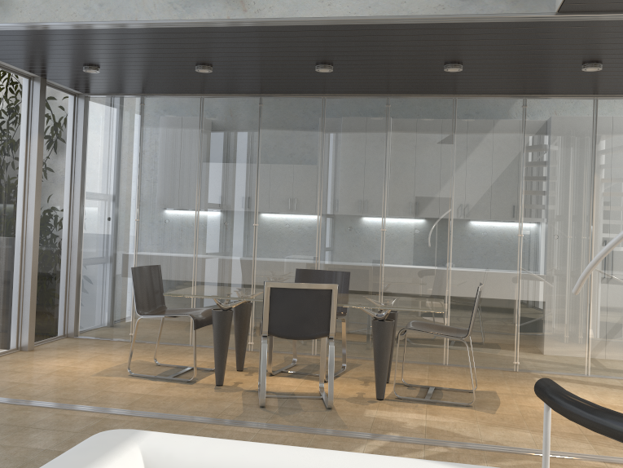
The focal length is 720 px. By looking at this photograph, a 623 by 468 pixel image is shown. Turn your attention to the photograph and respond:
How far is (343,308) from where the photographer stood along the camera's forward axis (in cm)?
674

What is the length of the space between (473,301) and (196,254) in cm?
291

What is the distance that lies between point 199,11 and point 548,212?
158 inches

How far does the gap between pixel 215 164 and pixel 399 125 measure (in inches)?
78.1

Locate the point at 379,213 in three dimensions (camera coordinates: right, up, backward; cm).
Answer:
(68, 21, -735)

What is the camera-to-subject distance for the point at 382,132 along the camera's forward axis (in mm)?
7338

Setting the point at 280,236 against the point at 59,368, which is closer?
the point at 59,368

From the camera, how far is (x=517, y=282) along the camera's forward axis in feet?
23.4

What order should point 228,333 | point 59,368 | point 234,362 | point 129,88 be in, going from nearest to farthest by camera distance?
1. point 228,333
2. point 59,368
3. point 234,362
4. point 129,88

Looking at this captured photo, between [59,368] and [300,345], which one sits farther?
[300,345]

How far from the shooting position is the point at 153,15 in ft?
16.0

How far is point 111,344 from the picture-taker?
7.63 meters

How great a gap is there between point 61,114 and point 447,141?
4.08m

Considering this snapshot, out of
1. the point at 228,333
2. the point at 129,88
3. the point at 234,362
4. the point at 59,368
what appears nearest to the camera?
the point at 228,333

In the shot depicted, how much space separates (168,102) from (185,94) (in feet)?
0.70

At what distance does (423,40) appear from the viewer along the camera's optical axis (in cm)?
516

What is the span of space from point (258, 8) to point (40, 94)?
3240 millimetres

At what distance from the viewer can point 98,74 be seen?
22.2ft

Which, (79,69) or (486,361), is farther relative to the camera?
(486,361)

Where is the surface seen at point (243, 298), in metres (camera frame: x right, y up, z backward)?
(-0.55, -0.52, -5.78)

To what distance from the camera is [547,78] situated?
630 centimetres

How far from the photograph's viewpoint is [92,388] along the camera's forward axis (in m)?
5.64

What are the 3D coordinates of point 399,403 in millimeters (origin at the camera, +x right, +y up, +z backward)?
(676, -1300, -5637)
